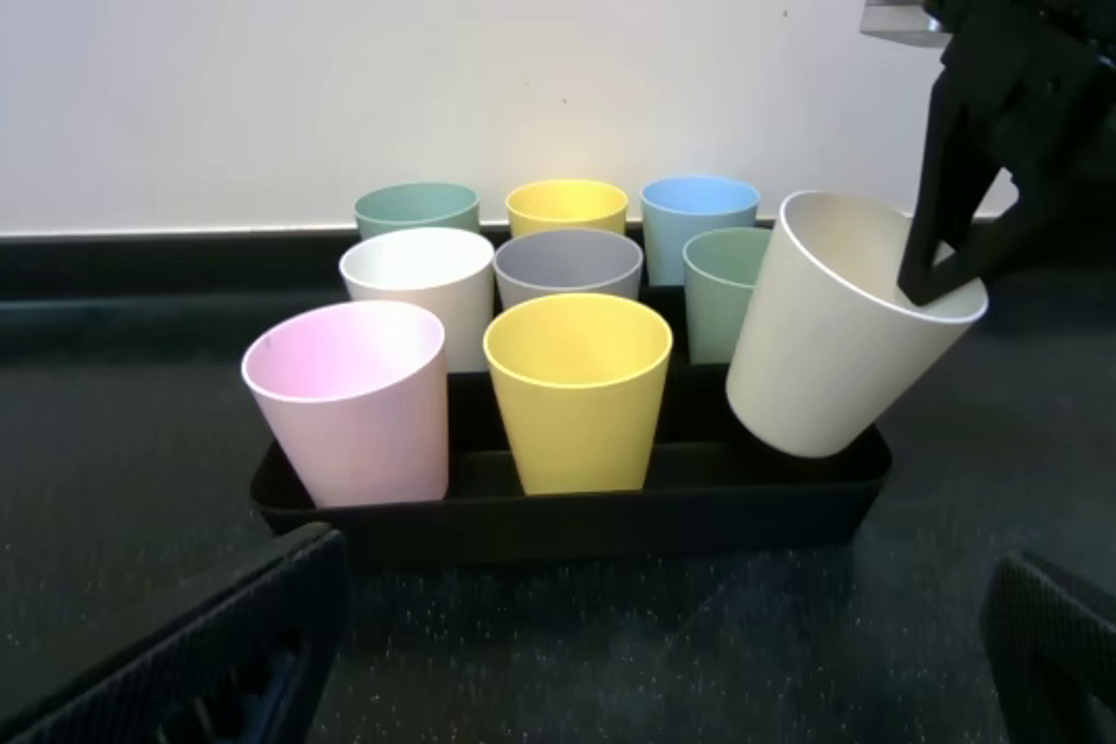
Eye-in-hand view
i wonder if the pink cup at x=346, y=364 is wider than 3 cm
yep

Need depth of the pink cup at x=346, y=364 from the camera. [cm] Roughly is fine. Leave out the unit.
29

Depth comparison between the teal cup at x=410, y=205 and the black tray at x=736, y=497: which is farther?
teal cup

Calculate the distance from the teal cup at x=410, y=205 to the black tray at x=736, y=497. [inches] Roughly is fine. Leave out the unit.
11

